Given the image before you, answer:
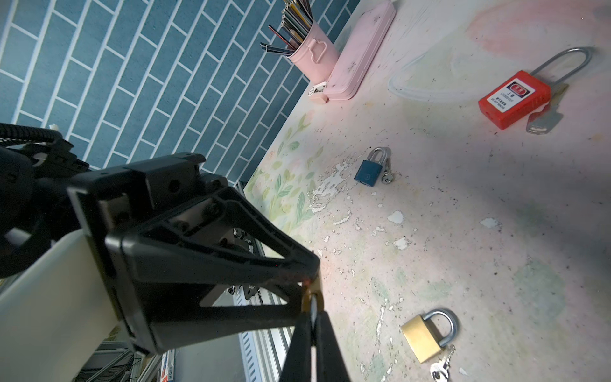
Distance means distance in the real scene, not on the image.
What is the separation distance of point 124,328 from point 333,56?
563 millimetres

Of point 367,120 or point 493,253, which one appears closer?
point 493,253

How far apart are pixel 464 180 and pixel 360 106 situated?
0.824 feet

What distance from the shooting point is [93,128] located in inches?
21.04

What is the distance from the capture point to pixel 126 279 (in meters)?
0.096

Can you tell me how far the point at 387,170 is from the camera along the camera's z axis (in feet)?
1.096

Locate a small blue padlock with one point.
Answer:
(368, 171)

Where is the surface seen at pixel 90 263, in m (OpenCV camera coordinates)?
(-0.102, 0.027, 0.100)

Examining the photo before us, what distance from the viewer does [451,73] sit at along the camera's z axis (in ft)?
1.037

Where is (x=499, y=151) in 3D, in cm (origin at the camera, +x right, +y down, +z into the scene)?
(21.0, -5.2, 24.1)

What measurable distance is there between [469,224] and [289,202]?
34.4 cm

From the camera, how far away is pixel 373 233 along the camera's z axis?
1.041 ft

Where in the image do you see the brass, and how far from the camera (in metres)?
[312, 290], 0.097 metres

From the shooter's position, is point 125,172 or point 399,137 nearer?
point 125,172

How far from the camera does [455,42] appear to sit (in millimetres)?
330

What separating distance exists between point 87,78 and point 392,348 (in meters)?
0.771

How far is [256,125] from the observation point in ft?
2.294

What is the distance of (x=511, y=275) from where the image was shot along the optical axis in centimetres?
20.0

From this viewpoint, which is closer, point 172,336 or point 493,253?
point 172,336
